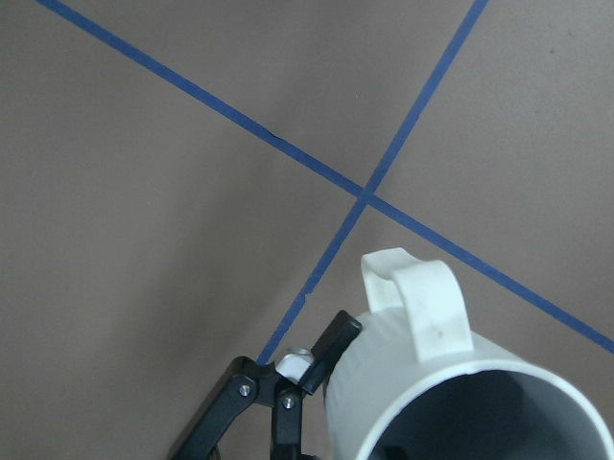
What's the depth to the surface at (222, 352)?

Approximately 0.406 meters

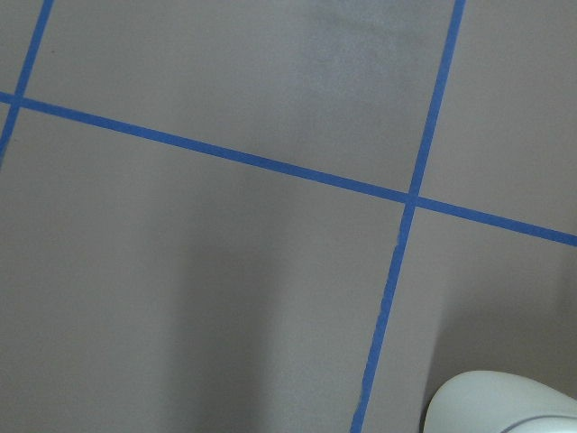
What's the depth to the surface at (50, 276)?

Approximately 0.402 meters

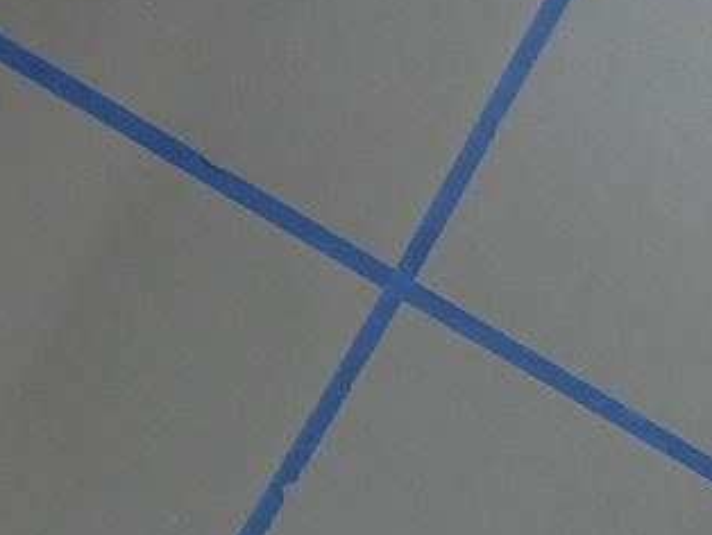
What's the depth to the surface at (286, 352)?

Approximately 0.465 meters

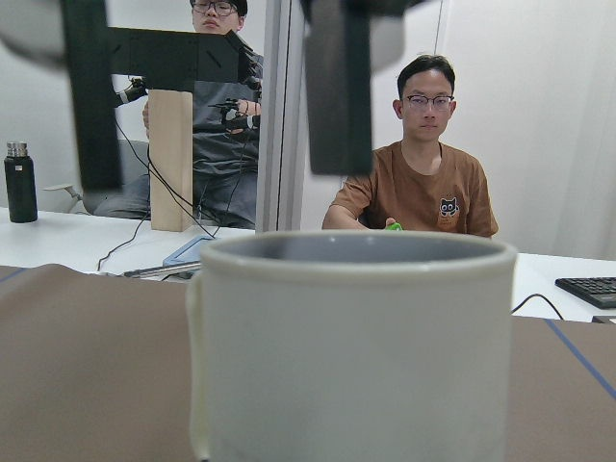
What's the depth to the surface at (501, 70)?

Approximately 2.354 meters

